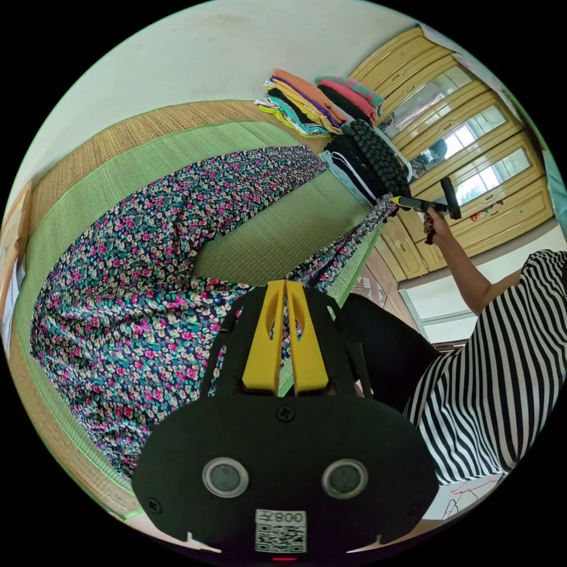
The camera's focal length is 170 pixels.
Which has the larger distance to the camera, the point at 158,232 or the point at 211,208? the point at 211,208
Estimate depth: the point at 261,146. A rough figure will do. 440 mm
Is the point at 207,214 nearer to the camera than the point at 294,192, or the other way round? the point at 207,214
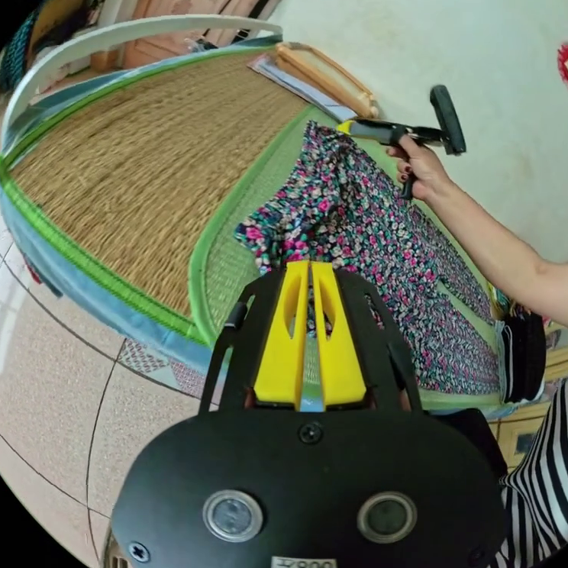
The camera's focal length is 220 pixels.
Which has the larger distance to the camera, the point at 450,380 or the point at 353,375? the point at 450,380
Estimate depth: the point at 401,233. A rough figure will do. 392 mm
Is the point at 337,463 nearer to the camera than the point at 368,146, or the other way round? the point at 337,463
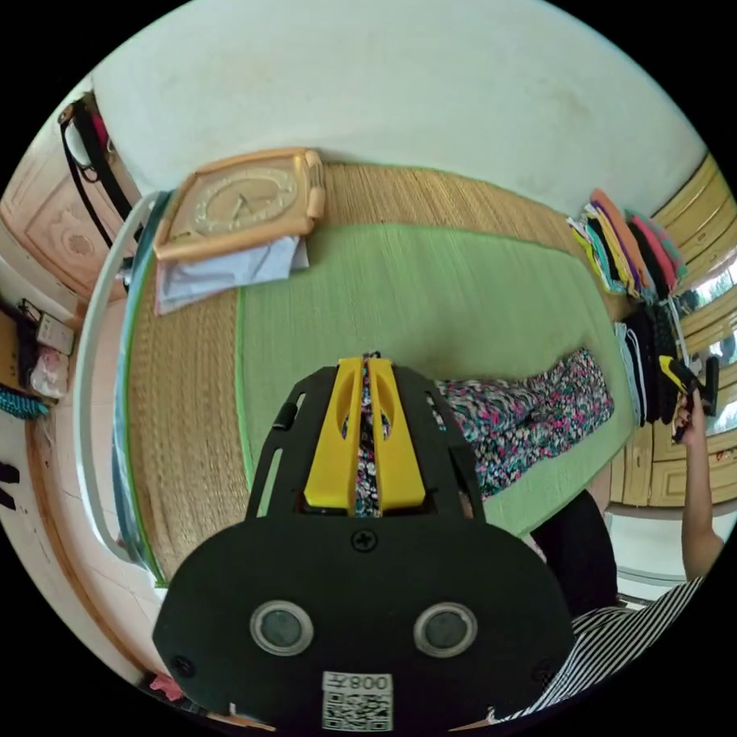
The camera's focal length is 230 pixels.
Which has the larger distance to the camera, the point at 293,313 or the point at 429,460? the point at 293,313
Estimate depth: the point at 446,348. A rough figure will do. 401 mm
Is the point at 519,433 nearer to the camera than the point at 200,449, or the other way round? the point at 200,449
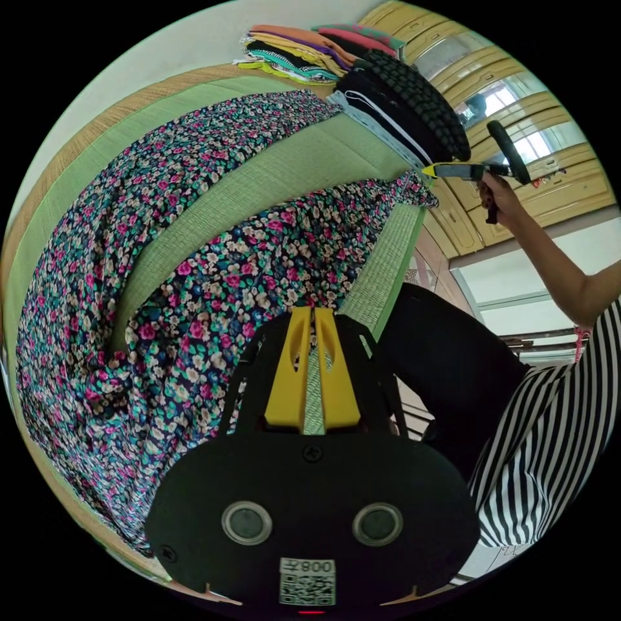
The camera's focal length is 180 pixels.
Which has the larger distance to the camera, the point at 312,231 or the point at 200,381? the point at 312,231
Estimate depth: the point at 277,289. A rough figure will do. 195 mm
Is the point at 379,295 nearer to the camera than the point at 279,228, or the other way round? the point at 279,228
